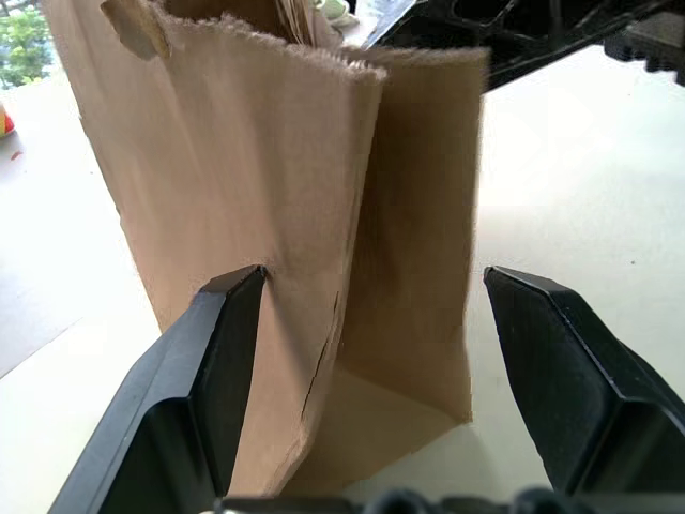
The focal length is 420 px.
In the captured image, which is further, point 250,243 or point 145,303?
point 145,303

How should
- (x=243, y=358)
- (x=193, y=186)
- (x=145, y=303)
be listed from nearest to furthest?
(x=243, y=358) < (x=193, y=186) < (x=145, y=303)

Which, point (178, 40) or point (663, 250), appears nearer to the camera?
point (178, 40)

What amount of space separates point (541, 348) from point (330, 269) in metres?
0.042

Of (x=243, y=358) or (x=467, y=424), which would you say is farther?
(x=467, y=424)

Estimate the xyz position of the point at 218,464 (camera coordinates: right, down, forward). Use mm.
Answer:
(-20, 33, 69)

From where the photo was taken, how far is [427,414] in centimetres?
14.4

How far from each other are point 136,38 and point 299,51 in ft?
0.211

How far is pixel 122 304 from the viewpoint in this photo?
0.206 metres

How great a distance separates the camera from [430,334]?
4.28 inches

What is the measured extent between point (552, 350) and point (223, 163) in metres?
0.080

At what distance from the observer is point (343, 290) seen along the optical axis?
0.279ft

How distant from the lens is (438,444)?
0.139 meters

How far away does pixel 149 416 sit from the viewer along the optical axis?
0.060 meters

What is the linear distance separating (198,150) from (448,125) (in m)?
0.066

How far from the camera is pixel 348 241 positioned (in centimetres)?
7.8

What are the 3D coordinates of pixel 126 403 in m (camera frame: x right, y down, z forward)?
(-0.031, 0.021, 0.061)

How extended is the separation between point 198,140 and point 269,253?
0.035m

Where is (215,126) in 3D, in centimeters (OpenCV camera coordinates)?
(-2.9, -3.0, 9.7)

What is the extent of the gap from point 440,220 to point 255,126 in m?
0.041

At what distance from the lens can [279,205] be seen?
88mm

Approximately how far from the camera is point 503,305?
92mm

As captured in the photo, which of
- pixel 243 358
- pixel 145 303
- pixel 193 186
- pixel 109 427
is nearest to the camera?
pixel 109 427
